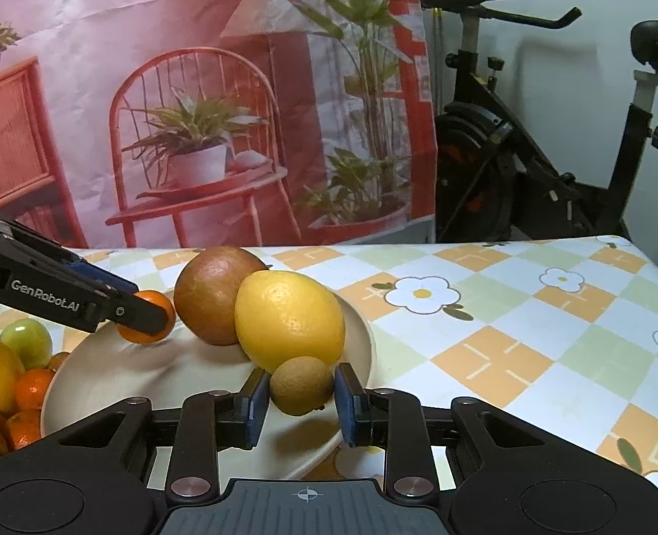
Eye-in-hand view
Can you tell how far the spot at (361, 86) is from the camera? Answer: That's 100.7 cm.
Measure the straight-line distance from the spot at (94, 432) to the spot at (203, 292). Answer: About 16.0 cm apart.
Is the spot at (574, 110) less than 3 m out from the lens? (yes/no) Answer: yes
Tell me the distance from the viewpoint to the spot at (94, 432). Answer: 6.9 cm.
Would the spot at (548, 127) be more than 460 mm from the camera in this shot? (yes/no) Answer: yes
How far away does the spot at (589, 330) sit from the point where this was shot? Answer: The spot at (589, 330) sits about 21.8 cm away.
